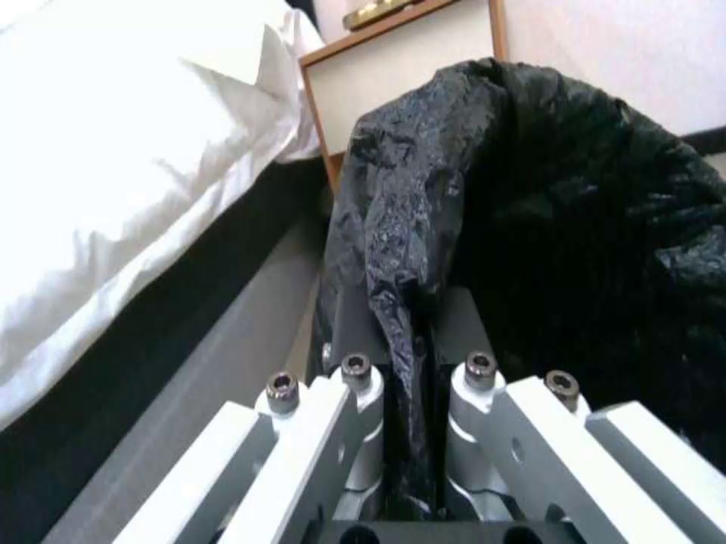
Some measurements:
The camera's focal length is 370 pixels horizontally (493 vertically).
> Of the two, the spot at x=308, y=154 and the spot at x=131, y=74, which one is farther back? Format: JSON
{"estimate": "spot at x=308, y=154"}
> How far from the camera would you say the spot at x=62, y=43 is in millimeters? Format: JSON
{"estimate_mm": 435}
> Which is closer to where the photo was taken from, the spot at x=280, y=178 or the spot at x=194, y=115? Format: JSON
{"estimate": "spot at x=194, y=115"}
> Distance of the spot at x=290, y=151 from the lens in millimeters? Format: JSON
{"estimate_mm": 792}
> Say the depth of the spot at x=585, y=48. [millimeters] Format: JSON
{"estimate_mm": 866}
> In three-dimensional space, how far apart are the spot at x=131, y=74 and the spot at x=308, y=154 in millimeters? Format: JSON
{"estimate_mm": 412}
